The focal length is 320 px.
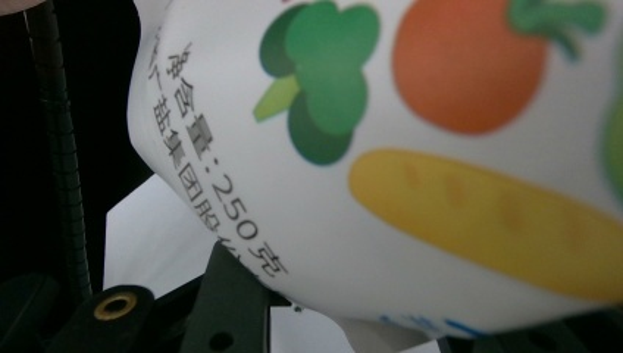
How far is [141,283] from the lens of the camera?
260 millimetres

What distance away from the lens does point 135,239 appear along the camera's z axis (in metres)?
0.315

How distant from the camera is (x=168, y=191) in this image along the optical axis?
0.352 metres

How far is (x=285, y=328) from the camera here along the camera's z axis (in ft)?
0.553

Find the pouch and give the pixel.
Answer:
(410, 161)

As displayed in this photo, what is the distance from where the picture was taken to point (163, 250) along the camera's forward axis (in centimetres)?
27.6

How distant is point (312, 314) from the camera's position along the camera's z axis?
0.167 meters

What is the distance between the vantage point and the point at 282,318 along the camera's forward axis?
17.4cm
